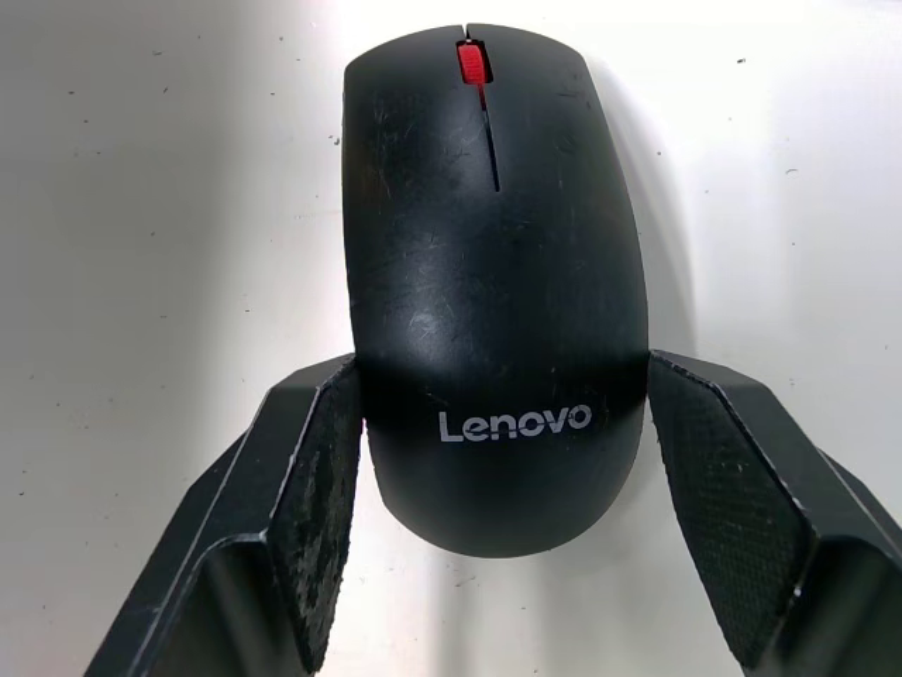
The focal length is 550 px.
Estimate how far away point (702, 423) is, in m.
0.080
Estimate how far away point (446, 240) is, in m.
0.099
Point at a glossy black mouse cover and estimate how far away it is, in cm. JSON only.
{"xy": [496, 285], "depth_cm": 9.6}
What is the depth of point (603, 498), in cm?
10.4
